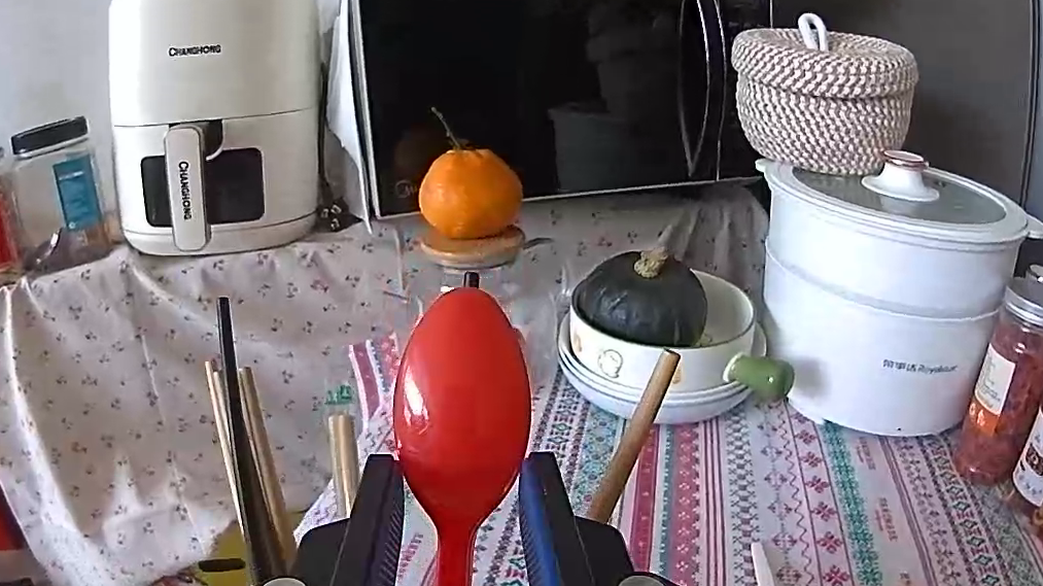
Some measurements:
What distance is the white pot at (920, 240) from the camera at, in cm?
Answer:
The depth is 32.9 cm.
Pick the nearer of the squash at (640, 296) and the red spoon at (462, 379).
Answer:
It's the red spoon.
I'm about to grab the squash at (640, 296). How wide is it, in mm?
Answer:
Around 99 mm across.
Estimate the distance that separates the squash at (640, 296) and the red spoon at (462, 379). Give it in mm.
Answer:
About 348 mm apart.
